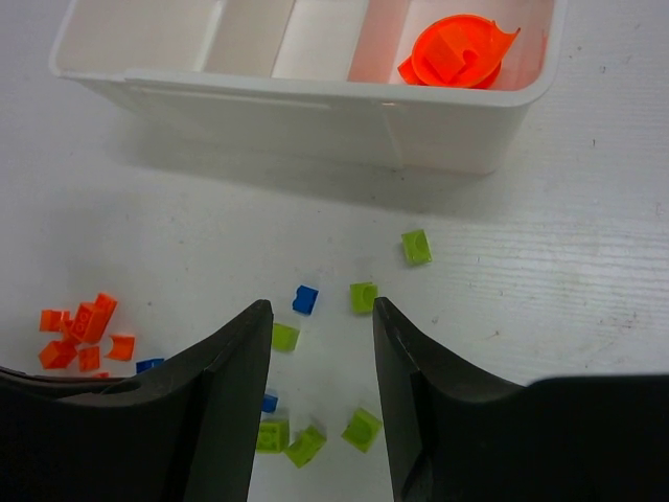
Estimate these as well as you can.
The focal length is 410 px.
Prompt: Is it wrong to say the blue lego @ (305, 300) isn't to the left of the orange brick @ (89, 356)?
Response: no

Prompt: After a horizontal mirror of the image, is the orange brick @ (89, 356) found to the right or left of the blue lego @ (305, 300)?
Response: right

